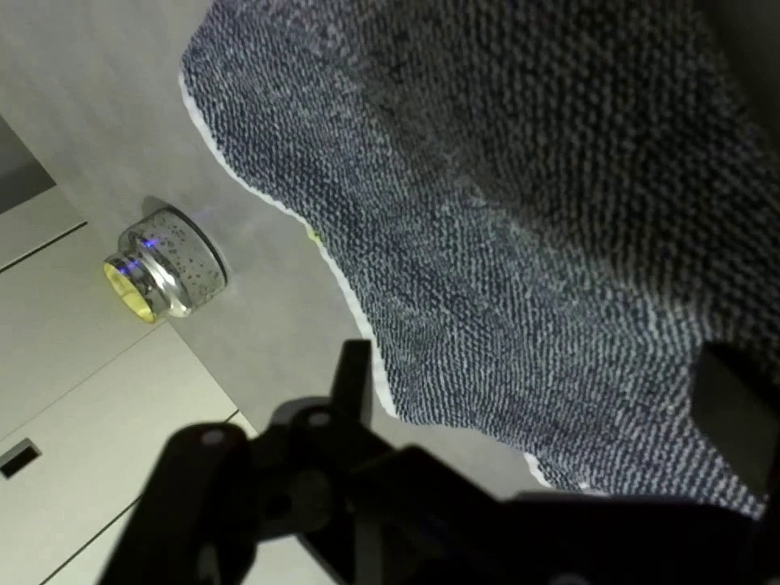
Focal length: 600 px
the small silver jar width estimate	0.083 m
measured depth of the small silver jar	0.445 m
